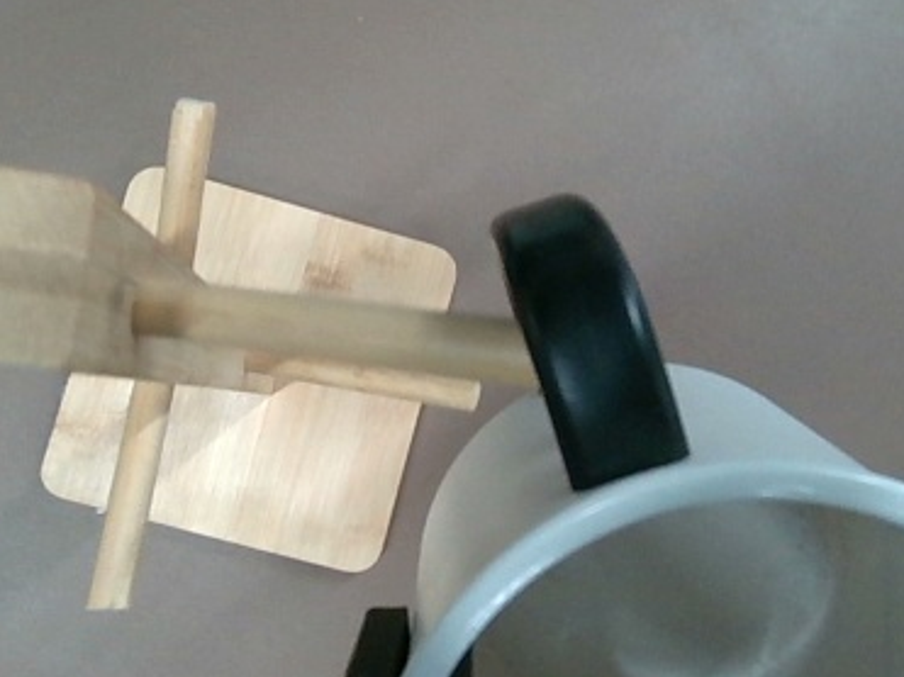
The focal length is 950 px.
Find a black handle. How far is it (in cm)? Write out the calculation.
Pixel: (588, 342)
Endpoints: (544, 201), (635, 474)
Size in the image = sqrt((635 - 544)^2 + (474 - 201)^2) = 288 px
True size: about 3.9 cm
Distance from the camera = focal length * true size / size in the image = 950 * 3.9 / 288 = 12.9 cm
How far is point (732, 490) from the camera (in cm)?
11.4
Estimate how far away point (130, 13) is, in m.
0.46
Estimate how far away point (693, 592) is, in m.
0.20
